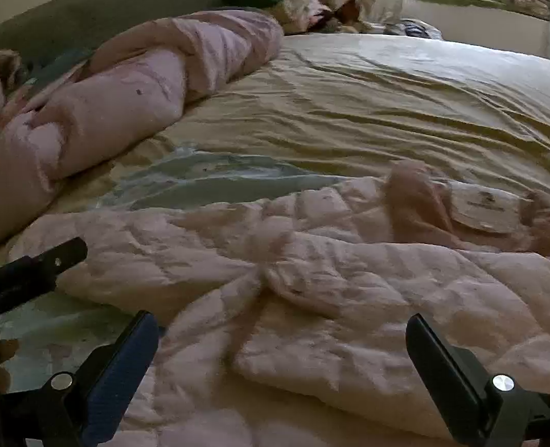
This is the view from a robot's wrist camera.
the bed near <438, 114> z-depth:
54.4 cm
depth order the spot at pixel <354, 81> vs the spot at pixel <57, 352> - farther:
The spot at pixel <354, 81>
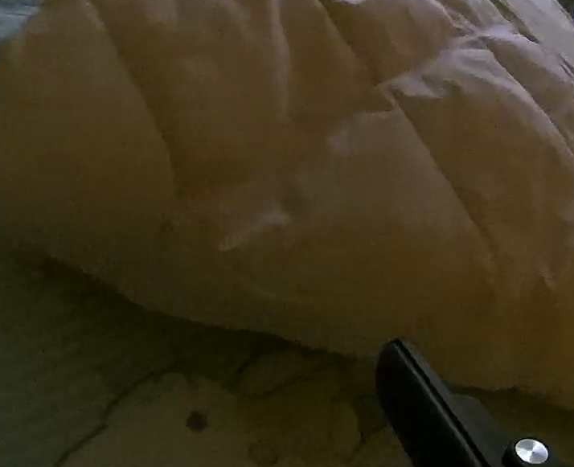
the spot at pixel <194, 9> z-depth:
12.8 cm
